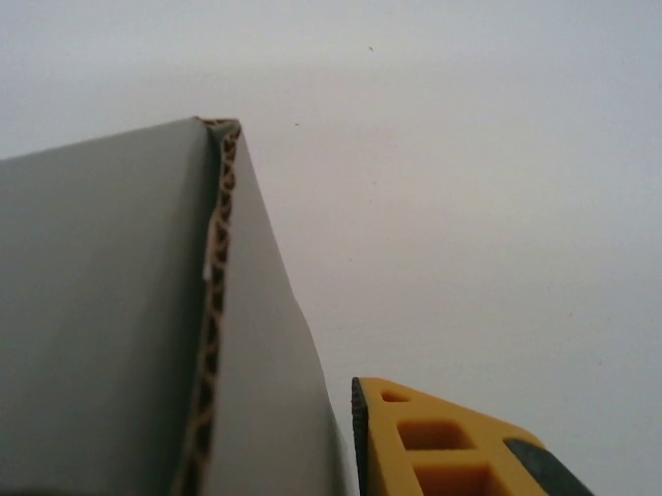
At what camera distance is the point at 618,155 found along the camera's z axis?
0.24 m

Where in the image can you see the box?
[103,310]

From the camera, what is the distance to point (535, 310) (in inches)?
7.90

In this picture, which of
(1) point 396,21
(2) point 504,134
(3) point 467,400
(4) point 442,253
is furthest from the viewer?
(1) point 396,21

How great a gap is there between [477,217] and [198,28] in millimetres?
224

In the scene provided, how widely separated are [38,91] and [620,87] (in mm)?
373

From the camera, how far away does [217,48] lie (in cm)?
26.7

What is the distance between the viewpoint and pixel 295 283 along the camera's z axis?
0.20m

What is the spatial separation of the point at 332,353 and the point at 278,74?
0.587 ft

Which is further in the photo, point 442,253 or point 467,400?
point 442,253

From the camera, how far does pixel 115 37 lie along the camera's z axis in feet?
0.87

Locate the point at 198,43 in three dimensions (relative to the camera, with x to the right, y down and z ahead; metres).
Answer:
(-0.090, -0.136, 0.268)

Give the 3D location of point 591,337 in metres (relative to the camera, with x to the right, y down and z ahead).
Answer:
(0.127, 0.044, 0.196)

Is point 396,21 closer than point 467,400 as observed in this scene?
No

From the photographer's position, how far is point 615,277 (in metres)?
0.21

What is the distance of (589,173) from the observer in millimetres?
237

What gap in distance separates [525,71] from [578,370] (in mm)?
195

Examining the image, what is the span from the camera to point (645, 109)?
0.26 meters
